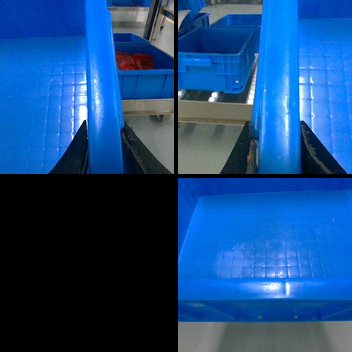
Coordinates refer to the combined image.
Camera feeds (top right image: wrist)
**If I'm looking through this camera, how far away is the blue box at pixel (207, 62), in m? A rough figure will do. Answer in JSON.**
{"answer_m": 0.68}

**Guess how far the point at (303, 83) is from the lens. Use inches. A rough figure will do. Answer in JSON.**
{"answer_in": 10}

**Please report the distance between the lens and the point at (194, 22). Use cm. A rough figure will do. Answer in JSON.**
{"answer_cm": 105}

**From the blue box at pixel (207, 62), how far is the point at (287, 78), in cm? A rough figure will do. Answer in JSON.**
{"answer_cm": 63}

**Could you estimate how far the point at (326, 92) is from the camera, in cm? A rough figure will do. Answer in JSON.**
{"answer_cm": 25}

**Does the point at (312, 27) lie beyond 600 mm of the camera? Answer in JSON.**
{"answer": false}

